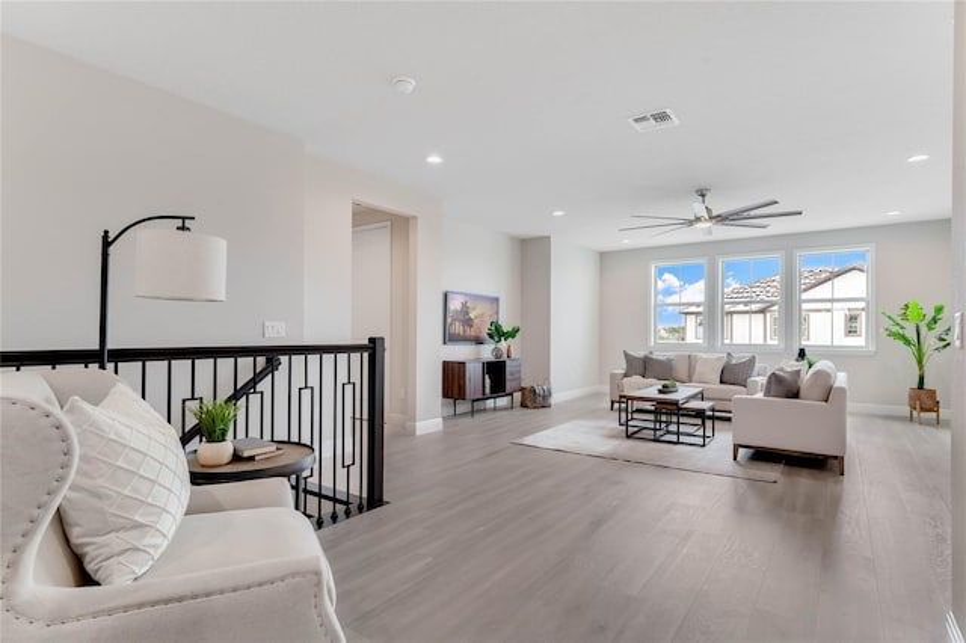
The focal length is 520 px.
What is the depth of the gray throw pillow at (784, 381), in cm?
450.0
